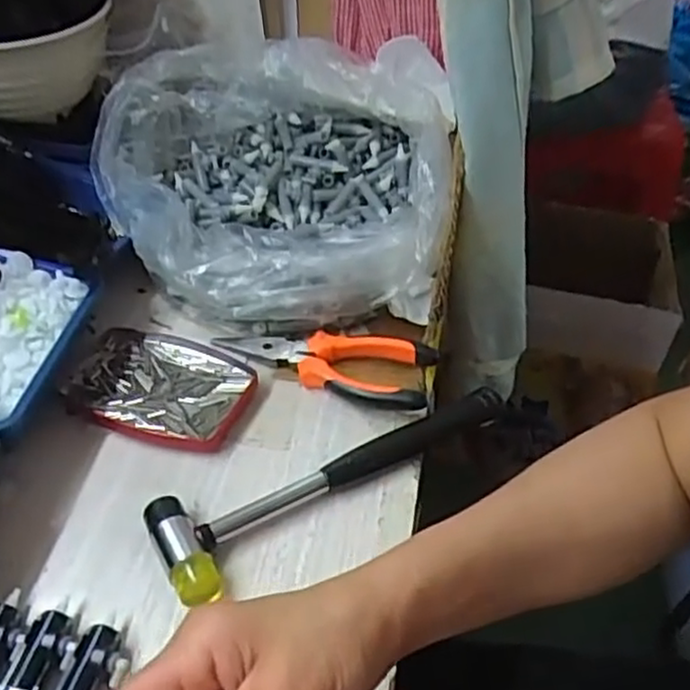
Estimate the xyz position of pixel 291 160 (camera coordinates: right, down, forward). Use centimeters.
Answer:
(-4.4, -15.2, 59.7)

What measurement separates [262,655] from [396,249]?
0.309 metres

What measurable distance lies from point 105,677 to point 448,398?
1.242ft

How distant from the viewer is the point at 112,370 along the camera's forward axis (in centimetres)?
49.9

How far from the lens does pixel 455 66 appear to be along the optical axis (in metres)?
0.489

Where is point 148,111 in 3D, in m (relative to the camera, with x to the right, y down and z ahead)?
(-0.161, -0.191, 0.590)

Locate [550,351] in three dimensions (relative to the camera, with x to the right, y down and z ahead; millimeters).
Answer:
(290, 10, 1018)

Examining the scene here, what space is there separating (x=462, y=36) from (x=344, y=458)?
0.936 ft

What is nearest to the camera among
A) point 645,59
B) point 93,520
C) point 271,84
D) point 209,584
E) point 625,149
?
point 209,584

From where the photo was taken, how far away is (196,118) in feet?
1.943

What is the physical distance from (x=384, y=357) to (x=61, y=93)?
33.8cm

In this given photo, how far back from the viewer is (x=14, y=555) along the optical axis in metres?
0.407

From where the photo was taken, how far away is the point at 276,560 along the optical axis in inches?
15.93

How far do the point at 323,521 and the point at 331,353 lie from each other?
12.6 cm

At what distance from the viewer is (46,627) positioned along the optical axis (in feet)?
1.183

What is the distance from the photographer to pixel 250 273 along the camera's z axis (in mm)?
498

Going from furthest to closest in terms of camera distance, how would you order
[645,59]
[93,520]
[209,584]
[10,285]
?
1. [645,59]
2. [10,285]
3. [93,520]
4. [209,584]

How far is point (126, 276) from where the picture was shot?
1.866 ft

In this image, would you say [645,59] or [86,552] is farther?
[645,59]

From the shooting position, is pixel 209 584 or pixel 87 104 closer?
pixel 209 584

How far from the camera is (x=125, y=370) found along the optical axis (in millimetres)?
501

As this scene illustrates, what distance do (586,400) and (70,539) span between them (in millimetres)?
859

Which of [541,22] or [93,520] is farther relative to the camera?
[541,22]
